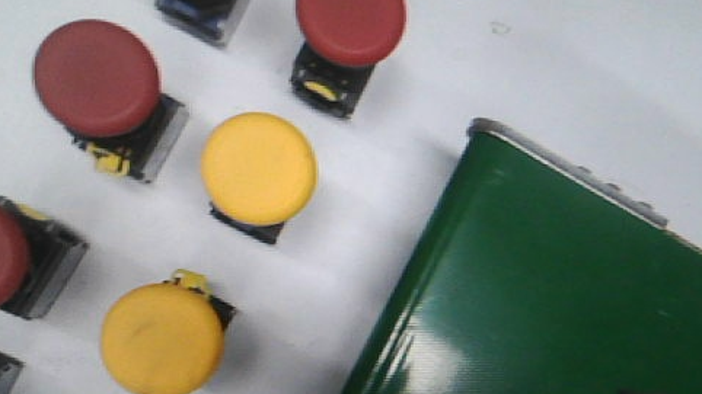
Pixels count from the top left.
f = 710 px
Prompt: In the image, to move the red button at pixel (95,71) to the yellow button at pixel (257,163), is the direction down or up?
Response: down

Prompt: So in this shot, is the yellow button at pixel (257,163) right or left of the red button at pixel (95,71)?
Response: right

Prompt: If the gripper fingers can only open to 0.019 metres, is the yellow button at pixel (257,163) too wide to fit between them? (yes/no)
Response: yes

